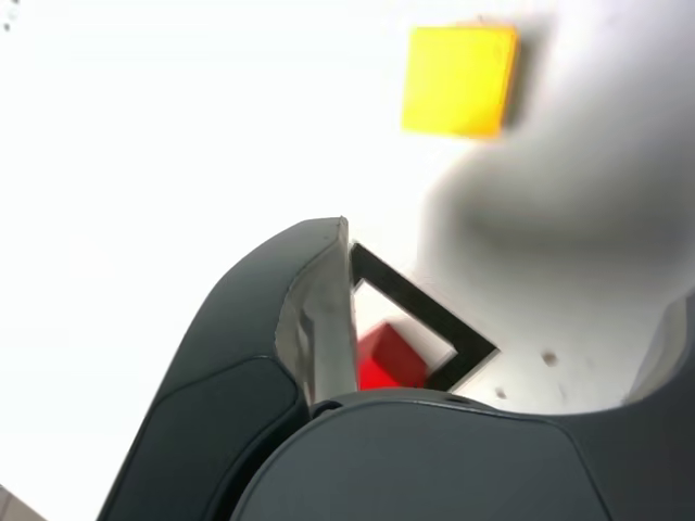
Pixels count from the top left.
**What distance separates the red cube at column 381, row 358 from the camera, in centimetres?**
23.6

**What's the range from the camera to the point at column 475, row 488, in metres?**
0.051

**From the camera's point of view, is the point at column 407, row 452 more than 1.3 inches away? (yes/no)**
Yes.

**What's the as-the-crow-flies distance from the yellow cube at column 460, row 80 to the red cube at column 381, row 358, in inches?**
5.7

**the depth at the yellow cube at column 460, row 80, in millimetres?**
166

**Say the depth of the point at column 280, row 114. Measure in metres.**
0.231

